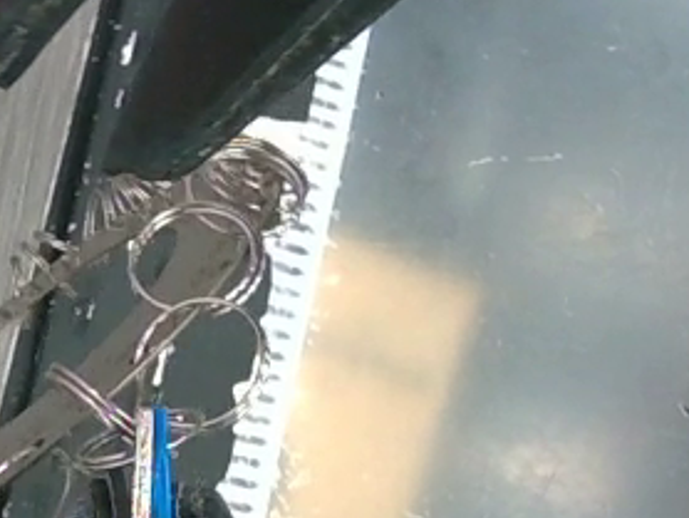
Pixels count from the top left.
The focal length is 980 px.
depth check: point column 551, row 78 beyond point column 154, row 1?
Yes.
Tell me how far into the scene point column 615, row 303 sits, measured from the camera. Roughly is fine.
58 cm.
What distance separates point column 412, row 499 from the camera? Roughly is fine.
51 cm.
